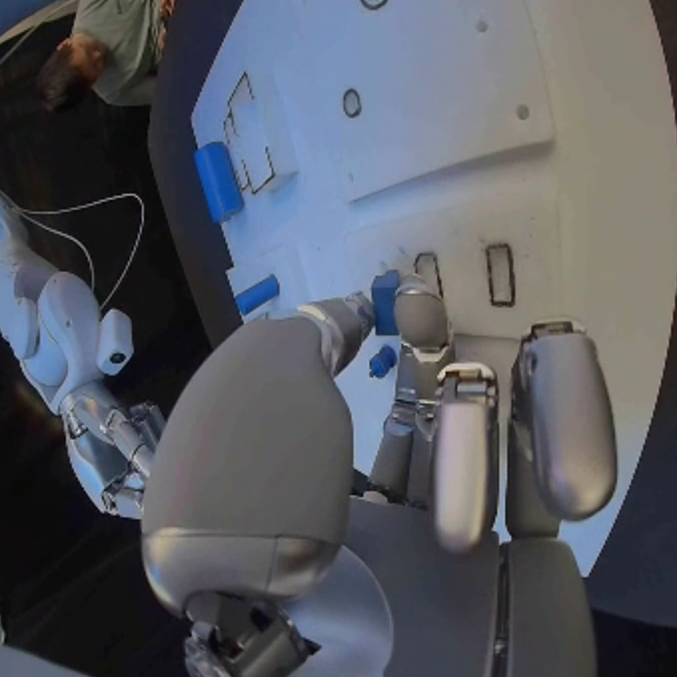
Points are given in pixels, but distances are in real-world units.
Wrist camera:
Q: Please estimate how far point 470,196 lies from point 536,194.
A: Looks like 29mm.
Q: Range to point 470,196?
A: 106mm.
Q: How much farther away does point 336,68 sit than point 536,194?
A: by 35mm
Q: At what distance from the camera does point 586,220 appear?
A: It's 74mm away.
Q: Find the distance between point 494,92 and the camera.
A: Somewhere near 76mm.
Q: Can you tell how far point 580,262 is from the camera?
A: It's roughly 81mm from the lens.
